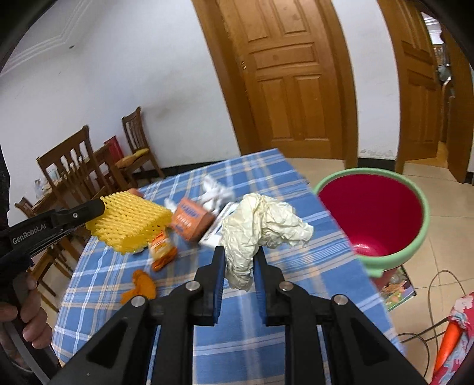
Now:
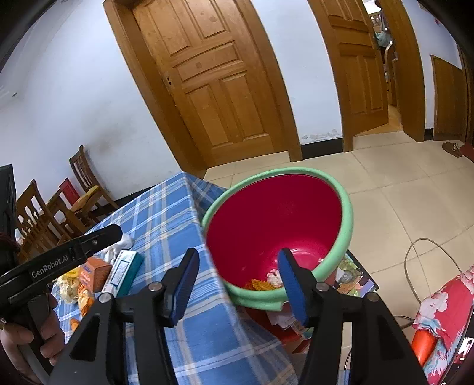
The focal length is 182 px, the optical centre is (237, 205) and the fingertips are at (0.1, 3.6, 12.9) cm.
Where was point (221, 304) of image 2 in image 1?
[356, 259]
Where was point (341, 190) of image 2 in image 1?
[425, 200]
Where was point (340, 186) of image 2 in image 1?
[424, 197]
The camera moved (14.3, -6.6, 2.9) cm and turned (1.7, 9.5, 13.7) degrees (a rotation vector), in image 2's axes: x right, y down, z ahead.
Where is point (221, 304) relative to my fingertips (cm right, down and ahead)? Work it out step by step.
Match in image 1: (356, 259)
Lens distortion: too large to triangulate
Depth by eye ~ 17.5 cm
Right of the camera ~ -1.7 cm
Down from the camera ~ 10.6 cm
From the fingertips = (right, down, depth) - fingertips = (-1.7, 10.6, 17.5) - (0.1, 3.6, 12.9) = (-1.8, 7.0, 4.6) cm
If I closed now, would that point be between the fingertips? no
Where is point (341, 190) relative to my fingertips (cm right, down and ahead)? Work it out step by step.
Match in image 1: (425, 200)
Lens distortion: too large to triangulate
Depth by eye ~ 22.5 cm
Right of the camera ~ 14.6 cm
Down from the camera ~ -2.2 cm
From the fingertips = (right, down, depth) - fingertips = (14.6, -2.2, 22.5) - (0.1, 3.6, 12.9) = (14.5, -5.8, 9.6) cm
If I closed now, would that point be between the fingertips? no
